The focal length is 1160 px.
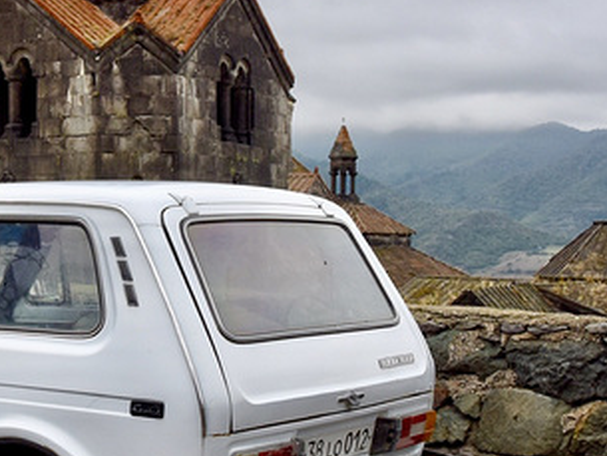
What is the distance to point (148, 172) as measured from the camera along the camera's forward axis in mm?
27792

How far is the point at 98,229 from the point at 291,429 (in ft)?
3.38

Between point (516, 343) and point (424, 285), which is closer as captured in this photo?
point (516, 343)

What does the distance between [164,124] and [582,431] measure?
22.3m

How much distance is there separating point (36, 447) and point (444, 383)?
2.76 metres

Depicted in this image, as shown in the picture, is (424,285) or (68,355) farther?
(424,285)

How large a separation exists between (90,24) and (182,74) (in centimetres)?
290

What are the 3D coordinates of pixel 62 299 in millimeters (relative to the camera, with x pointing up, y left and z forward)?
(-278, 928, 4423)

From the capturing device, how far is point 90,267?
14.4 feet

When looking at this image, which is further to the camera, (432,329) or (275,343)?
(432,329)

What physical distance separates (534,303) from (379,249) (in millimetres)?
32002

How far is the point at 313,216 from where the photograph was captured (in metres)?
5.16

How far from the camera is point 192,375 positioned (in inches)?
158

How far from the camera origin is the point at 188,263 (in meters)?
4.30

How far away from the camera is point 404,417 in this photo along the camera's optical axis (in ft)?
16.4

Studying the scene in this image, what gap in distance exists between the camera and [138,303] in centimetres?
419

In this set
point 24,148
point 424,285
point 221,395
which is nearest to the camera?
point 221,395

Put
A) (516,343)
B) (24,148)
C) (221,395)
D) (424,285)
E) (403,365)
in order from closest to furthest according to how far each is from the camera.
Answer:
(221,395) < (403,365) < (516,343) < (424,285) < (24,148)

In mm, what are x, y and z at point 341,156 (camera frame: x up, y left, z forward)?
(4050, -2029, 66499)

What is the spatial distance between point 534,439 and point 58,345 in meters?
2.85

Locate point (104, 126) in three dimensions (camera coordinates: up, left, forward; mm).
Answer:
(2461, 4812, 27799)

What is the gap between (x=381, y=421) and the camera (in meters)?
4.85

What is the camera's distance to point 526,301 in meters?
24.2
